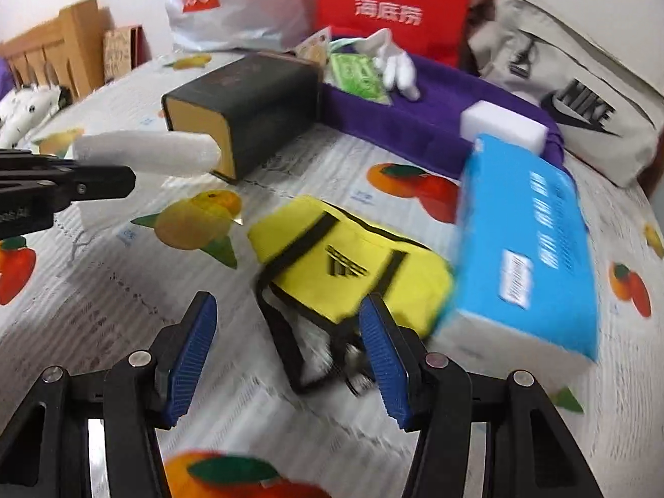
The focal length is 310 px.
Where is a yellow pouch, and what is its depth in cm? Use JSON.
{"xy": [322, 255], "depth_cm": 16.8}
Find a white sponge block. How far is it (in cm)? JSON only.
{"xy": [502, 122], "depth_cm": 23.1}
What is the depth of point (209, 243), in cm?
19.6
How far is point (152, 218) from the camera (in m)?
0.210
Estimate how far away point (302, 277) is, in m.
0.160
